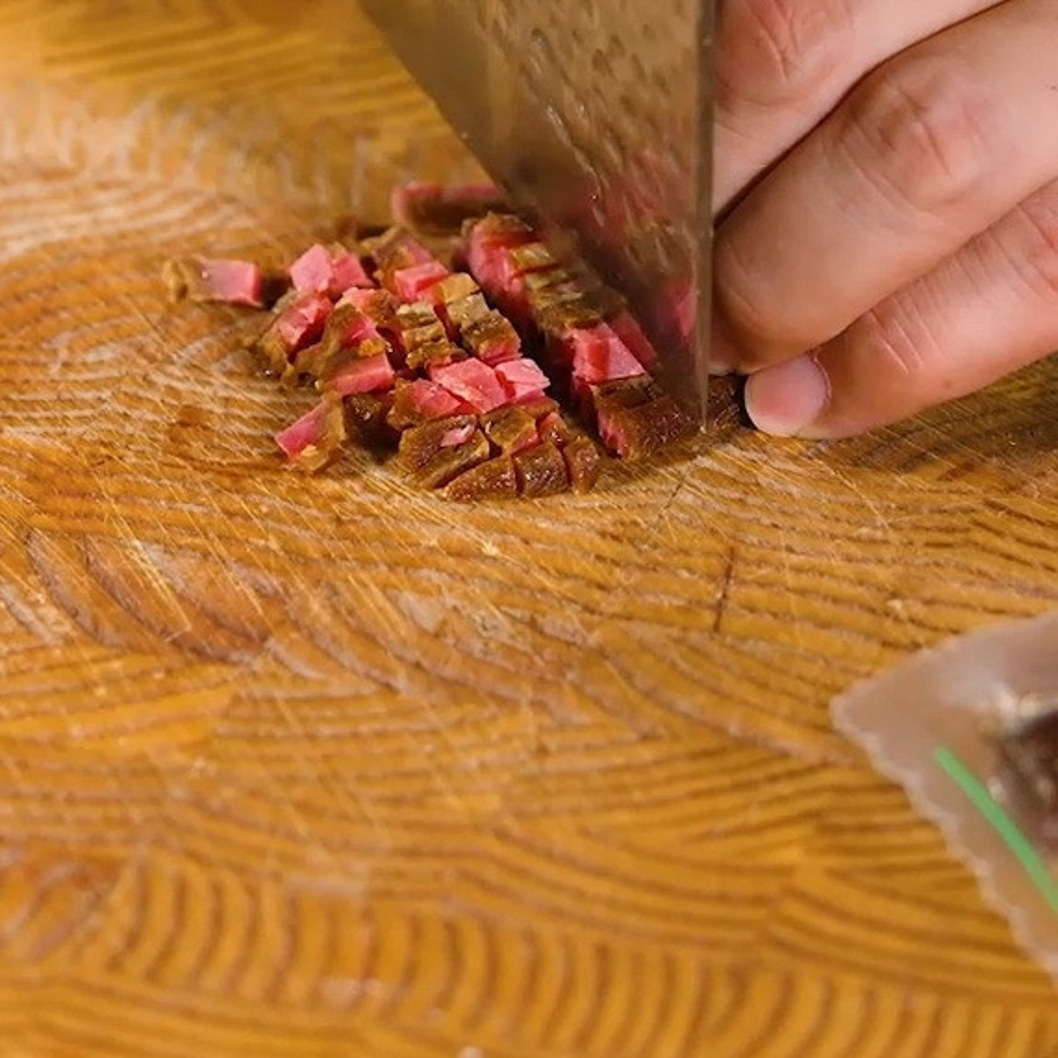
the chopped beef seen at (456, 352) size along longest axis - 7.8 cm
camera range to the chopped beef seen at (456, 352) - 49.6 cm
